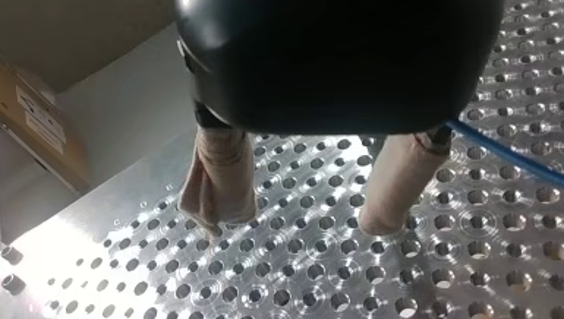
- Tell me: point 462,189 or point 38,318, which is nearer the camera?
- point 462,189
- quick q: point 478,267 under 10 inches from the cam?
- yes
- Point 30,226 or point 170,116, farther from camera?
- point 170,116
- What depth does the camera see point 232,271 at?
- 8.9 inches
- What depth does the camera see point 44,126 at?
- 58.0 inches
- Say how far point 478,267 is from point 44,126.
- 61.2 inches
